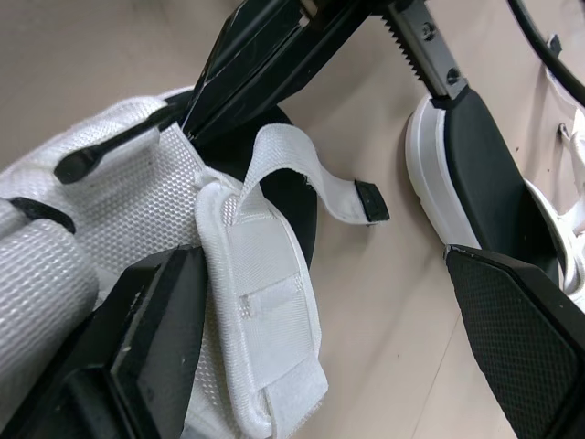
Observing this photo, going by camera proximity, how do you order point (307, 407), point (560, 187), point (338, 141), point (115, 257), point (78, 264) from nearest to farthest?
point (78, 264)
point (115, 257)
point (307, 407)
point (338, 141)
point (560, 187)

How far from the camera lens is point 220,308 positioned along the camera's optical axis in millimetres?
97

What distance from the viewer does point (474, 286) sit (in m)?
0.086

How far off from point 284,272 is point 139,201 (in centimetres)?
5.1

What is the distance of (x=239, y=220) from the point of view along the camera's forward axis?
0.106 m

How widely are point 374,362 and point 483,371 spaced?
132 millimetres

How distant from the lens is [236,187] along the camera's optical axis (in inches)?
4.31

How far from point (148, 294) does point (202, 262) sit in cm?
2.9

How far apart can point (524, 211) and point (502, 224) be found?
36 millimetres

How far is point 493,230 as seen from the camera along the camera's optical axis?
0.222 metres

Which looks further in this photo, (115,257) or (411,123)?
(411,123)

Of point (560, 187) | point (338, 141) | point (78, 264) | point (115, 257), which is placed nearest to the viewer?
point (78, 264)

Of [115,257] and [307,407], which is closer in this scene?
[115,257]

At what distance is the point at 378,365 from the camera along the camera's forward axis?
8.25 inches

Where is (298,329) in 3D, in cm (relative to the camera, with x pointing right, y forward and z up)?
(0.2, 12.1, -3.7)

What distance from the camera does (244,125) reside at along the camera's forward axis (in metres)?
0.126

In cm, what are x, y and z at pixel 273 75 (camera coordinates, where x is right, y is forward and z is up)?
(-0.6, 11.2, 4.5)

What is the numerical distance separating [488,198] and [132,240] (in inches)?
8.18

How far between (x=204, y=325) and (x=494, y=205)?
0.202m

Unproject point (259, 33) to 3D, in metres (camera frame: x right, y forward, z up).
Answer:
(-0.010, 0.105, 0.055)

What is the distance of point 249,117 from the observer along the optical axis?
0.372 feet

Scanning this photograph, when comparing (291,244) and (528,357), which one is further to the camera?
(291,244)

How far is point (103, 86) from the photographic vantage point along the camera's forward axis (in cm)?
11.5
